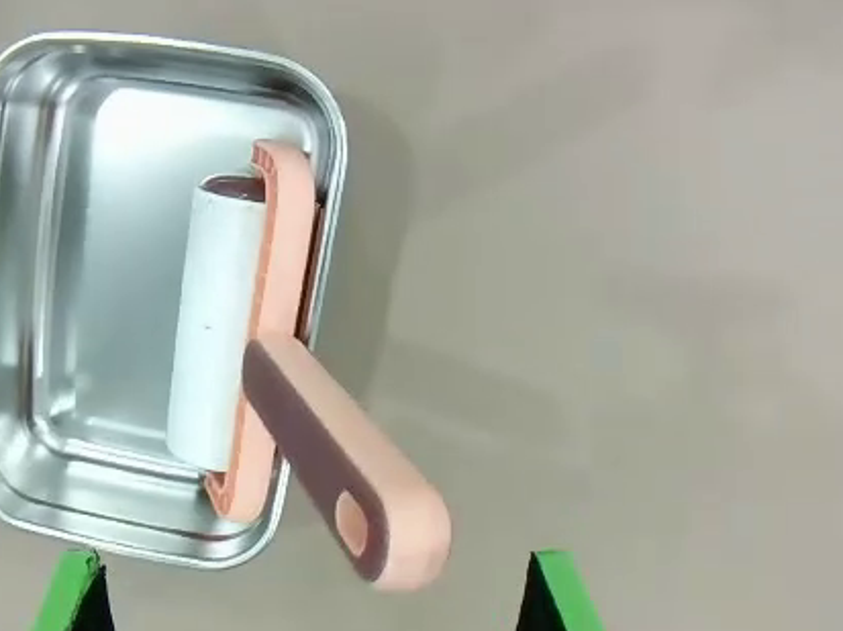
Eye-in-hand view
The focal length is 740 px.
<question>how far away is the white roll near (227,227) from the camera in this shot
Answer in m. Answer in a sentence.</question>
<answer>From where the picture was taken, the white roll near (227,227) is about 0.241 m away.</answer>
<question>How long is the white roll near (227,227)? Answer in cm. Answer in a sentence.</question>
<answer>The actual length of the white roll near (227,227) is close to 10.3 cm.</answer>
